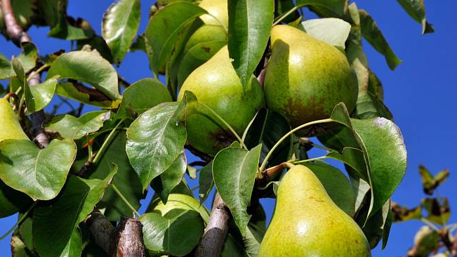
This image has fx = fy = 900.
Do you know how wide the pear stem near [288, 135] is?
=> 2 millimetres
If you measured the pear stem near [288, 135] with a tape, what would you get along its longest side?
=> 55 millimetres
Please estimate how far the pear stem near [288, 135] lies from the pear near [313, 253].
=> 118 millimetres
